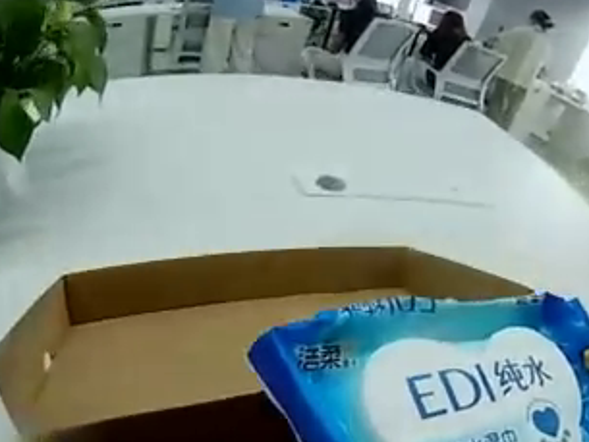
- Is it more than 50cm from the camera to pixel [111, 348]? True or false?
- false
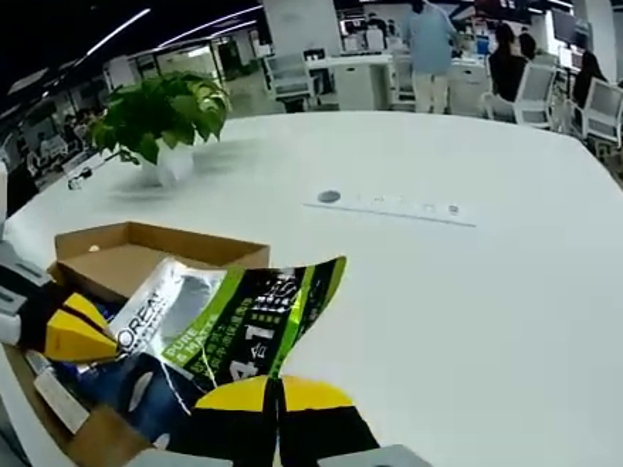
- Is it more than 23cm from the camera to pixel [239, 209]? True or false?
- true
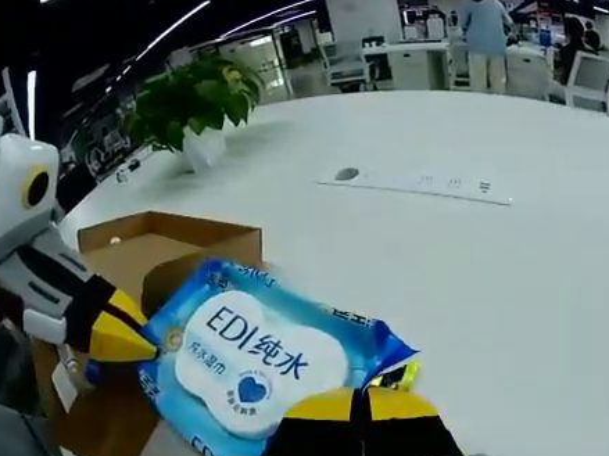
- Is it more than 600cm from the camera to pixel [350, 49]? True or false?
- false
